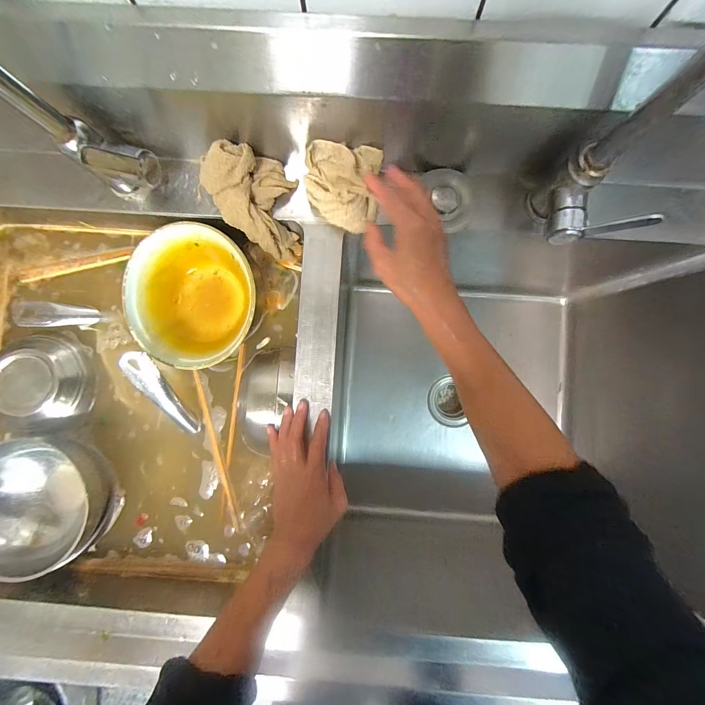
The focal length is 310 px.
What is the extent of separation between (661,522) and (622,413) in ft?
0.59

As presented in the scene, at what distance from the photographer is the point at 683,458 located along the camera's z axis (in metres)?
0.52

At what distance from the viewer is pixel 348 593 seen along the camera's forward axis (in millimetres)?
435

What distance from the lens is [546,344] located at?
27.43 inches

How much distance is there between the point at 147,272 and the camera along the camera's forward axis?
1.477 ft

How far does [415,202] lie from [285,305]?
24.8 cm

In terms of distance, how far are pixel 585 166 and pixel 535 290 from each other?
44.0 cm

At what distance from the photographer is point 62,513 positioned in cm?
43.6

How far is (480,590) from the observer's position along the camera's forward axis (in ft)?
1.54

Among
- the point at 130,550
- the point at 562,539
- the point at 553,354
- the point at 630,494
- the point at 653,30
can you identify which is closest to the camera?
the point at 562,539

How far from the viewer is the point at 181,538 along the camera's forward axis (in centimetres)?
45.1

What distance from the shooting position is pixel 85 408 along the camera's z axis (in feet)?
1.50

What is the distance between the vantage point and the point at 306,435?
383 mm

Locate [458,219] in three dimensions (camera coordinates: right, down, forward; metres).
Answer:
(0.133, -0.168, 0.386)

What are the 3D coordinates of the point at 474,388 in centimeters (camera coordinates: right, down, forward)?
(11.5, 3.4, 28.9)

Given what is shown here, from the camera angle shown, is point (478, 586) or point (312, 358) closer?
point (312, 358)

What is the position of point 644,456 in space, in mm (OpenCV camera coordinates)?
(515, 183, 541)

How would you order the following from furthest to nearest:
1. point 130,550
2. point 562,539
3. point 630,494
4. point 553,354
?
1. point 553,354
2. point 630,494
3. point 130,550
4. point 562,539

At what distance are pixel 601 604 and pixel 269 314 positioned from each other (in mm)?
452

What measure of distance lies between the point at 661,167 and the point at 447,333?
0.61 meters

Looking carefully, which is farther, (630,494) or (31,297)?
(630,494)

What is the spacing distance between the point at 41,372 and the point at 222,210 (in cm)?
34.6
